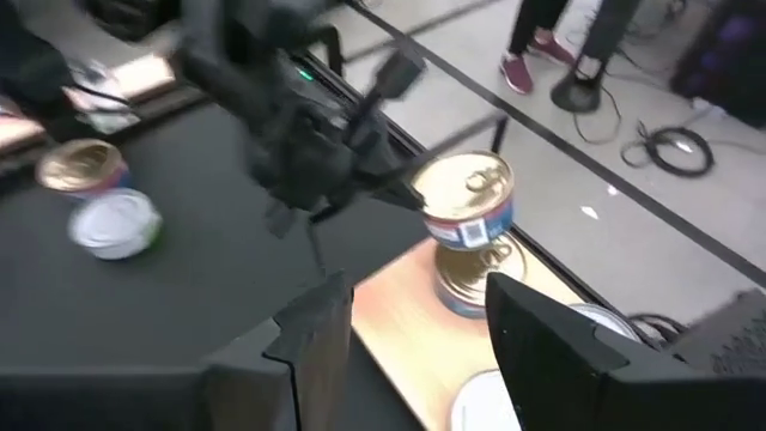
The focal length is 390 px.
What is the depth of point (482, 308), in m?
0.348
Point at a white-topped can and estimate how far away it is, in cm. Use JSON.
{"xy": [115, 223], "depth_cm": 44.9}
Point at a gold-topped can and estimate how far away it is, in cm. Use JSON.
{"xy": [463, 183], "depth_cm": 34.0}
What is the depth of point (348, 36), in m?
2.276
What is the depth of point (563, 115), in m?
1.852
